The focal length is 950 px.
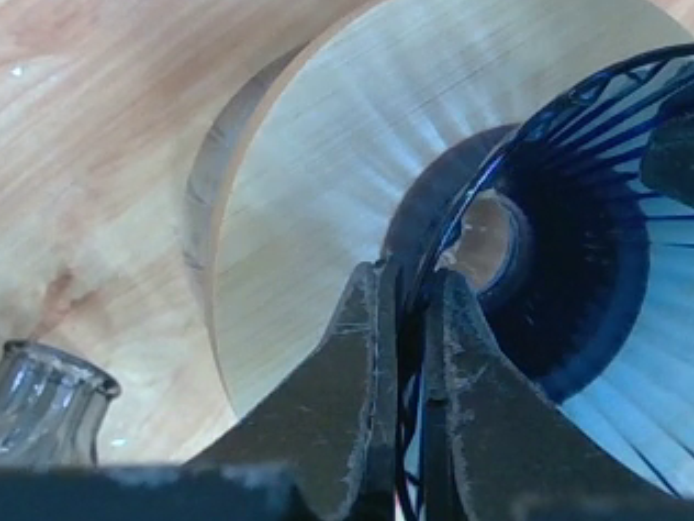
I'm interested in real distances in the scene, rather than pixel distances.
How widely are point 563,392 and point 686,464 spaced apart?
2.6 centimetres

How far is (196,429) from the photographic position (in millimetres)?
287

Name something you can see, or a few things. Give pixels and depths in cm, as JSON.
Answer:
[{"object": "dripper", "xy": [670, 300], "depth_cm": 18.1}]

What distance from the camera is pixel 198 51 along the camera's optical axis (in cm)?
26.1

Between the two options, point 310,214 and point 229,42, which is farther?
point 229,42

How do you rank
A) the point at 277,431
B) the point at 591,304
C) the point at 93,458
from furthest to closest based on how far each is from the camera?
the point at 93,458, the point at 591,304, the point at 277,431

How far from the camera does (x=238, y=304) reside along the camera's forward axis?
0.556 feet

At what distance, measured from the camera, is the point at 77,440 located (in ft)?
0.81

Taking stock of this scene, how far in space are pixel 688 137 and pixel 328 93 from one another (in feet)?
0.20

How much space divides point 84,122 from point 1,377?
6.8 centimetres

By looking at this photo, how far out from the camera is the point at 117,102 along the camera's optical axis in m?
0.26

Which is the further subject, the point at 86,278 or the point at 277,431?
the point at 86,278

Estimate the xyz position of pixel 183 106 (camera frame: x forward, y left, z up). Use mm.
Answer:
(263, 45, 43)

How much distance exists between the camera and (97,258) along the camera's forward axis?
0.875ft

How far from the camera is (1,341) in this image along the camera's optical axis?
264 millimetres

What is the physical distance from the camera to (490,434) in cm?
8.4

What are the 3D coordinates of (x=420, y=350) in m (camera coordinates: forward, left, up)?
(0.115, -0.009, -0.011)
